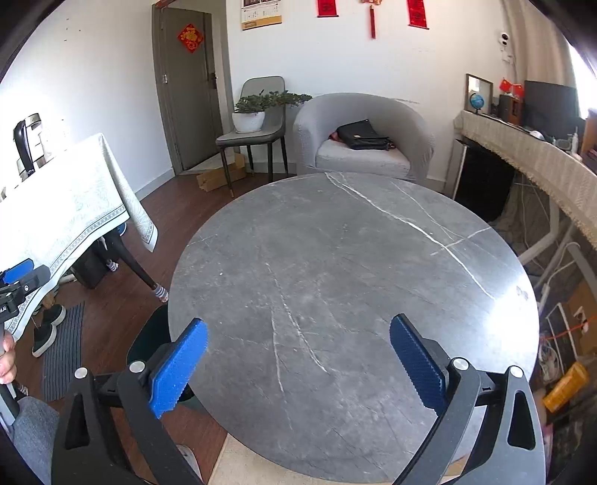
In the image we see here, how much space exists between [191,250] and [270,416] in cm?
22.5

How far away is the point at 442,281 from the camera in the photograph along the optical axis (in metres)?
0.217

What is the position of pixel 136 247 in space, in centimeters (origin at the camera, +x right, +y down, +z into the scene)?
(-101.8, -2.6, 118.5)

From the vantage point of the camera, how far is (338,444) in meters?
0.112

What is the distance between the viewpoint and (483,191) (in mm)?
1141

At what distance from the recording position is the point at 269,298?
0.217 m

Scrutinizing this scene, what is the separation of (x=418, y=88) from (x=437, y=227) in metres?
1.494

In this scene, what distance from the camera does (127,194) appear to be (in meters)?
0.537

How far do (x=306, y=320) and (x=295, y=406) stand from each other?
78 millimetres

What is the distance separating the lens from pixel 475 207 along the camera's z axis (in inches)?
48.83

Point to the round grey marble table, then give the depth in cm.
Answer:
(355, 268), 24.2 cm

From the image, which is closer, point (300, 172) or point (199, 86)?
point (300, 172)

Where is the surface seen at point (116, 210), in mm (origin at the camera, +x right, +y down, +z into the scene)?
(-527, -120, 504)

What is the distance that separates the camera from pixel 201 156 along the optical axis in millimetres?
2387

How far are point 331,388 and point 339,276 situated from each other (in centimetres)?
11.7

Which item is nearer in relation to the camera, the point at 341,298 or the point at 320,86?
the point at 341,298

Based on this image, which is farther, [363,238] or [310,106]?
[310,106]

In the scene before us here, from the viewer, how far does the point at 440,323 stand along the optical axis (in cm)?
17.8
